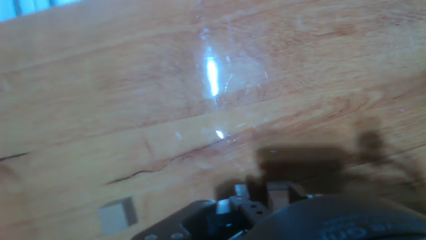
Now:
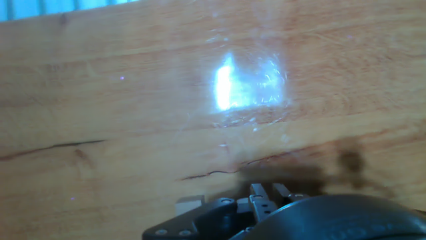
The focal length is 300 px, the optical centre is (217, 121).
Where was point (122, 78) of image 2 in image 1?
[38, 88]
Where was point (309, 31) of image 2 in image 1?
[216, 22]
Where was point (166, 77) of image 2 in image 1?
[80, 82]
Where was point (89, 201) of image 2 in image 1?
[20, 214]
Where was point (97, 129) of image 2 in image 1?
[19, 142]
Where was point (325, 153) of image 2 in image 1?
[245, 141]
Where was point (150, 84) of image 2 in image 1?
[66, 91]
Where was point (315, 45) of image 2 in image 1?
[224, 35]
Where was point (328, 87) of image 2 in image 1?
[241, 76]
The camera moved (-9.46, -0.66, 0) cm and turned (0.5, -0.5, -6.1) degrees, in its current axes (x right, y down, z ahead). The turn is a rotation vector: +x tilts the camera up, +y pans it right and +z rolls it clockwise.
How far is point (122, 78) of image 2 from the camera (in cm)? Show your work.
Match in image 1: (38, 88)
Lens distortion: small
With the camera's turn undone = (38, 88) rotated by (-0.5, 0.5, 6.1) degrees = (46, 72)
Disparity in x = 46 - 122 = -76 px
Pixels from centre = 46 - 217 = -171 px
Depth = (focal length × move right - pixels from centre × move ahead) / disparity = (300 × (-9.46) - (-171) × 0) / (-76) = (-2838 - 0) / (-76) = -2838 / (-76) = 37.3 cm
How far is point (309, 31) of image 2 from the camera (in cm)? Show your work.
Match in image 1: (216, 22)
Lens distortion: small
With the camera's turn undone = (216, 22) rotated by (-0.5, 0.5, 6.1) degrees = (229, 25)
Disparity in x = 229 - 309 = -80 px
Pixels from centre = 229 - 217 = 12 px
Depth = (focal length × move right - pixels from centre × move ahead) / disparity = (300 × (-9.46) - 12 × 0) / (-80) = (-2838 - 0) / (-80) = -2838 / (-80) = 35.5 cm
